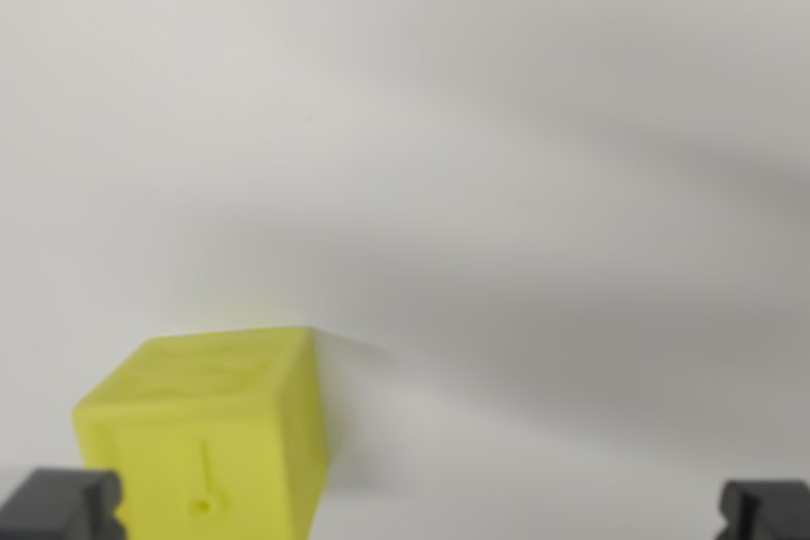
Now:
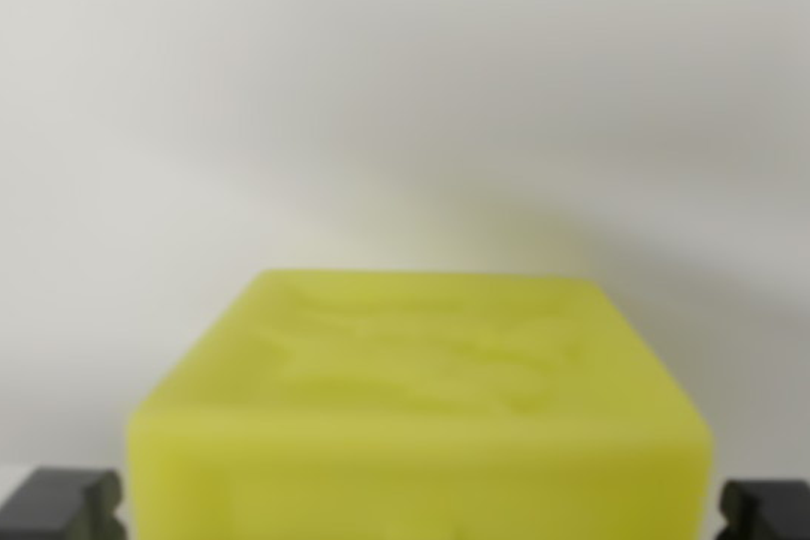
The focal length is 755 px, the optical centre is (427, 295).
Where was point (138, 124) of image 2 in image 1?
[73, 281]
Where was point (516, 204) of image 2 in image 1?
[257, 296]
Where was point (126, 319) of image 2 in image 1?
[81, 371]
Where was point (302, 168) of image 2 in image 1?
[152, 291]
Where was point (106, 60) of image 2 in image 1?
[55, 254]
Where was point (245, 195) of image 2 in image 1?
[128, 307]
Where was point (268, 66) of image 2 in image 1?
[129, 248]
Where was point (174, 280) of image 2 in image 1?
[101, 350]
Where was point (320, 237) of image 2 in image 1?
[167, 322]
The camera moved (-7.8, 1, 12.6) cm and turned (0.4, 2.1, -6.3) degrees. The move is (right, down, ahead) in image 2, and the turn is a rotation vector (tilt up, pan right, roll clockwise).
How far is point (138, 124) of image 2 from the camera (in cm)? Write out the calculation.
Match in image 1: (73, 281)
Lens distortion: small
Corrected for the turn = (73, 281) rotated by (-0.4, -2.1, 6.3) degrees = (42, 245)
Disparity in y = 245 − 124 = 121 px
Pixels from centre = 245 − 295 = -50 px
Depth = (focal length × move down − pixels from centre × move ahead) / disparity = (755 × 1 − (-50) × 12.6) / 121 = (755 − (-630)) / 121 = 1385 / 121 = 11.4 cm
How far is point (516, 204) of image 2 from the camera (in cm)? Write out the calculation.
Match in image 1: (257, 296)
Lens distortion: small
Corrected for the turn = (257, 296) rotated by (-0.4, -2.1, 6.3) degrees = (228, 281)
Disparity in x = 228 − 516 = -288 px
Pixels from centre = 228 − 427 = -199 px
Depth = (focal length × move right − pixels from centre × move ahead) / disparity = (755 × (-7.8) − (-199) × 12.6) / (-288) = (-5889 − (-2507.4)) / (-288) = -3381.6 / (-288) = 11.7 cm
